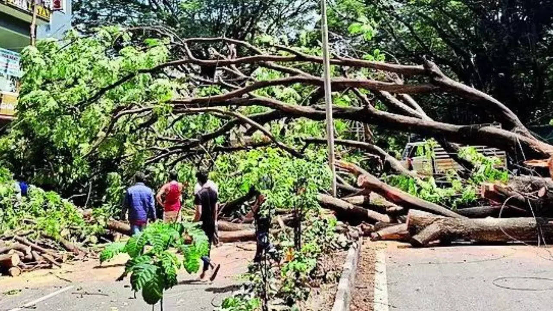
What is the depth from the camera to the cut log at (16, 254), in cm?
1031.2
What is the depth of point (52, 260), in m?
10.523
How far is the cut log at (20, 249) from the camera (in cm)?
1046.9
